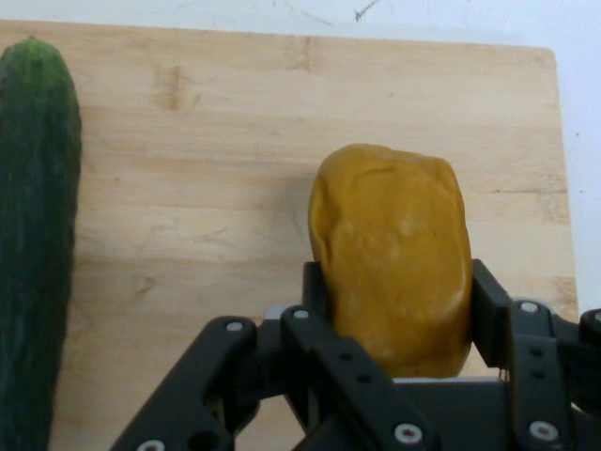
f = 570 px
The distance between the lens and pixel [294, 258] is 26 cm.
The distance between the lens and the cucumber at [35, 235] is 22 cm.
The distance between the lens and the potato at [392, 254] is 17 cm.
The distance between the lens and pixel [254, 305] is 25 cm.
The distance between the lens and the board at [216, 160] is 27 cm.
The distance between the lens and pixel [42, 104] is 24 cm.
